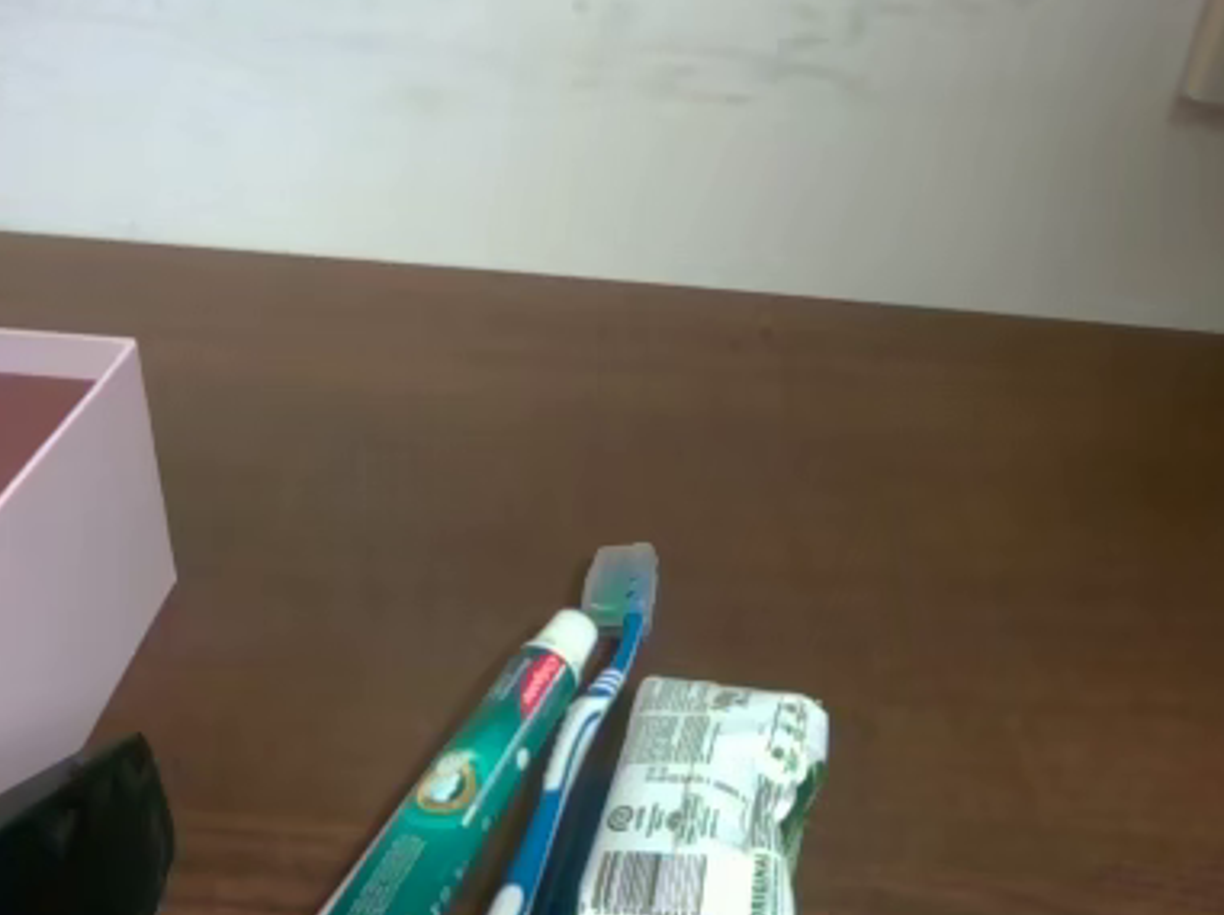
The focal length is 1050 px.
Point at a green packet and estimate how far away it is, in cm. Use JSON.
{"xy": [685, 906], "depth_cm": 23.5}
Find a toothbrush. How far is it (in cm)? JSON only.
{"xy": [621, 585], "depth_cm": 36.1}
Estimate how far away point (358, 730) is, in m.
0.312
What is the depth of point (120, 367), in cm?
30.1
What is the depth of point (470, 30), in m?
0.552
